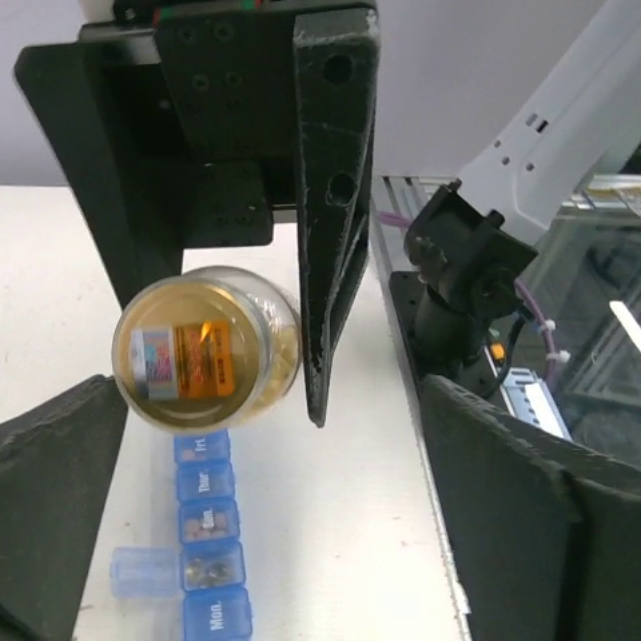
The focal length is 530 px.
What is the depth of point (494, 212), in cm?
35.8
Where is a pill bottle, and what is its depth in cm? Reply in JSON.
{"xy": [206, 343], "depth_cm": 12.9}
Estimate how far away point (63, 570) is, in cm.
10.9
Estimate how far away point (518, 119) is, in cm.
35.8
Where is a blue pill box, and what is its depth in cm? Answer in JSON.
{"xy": [218, 614], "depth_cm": 29.7}
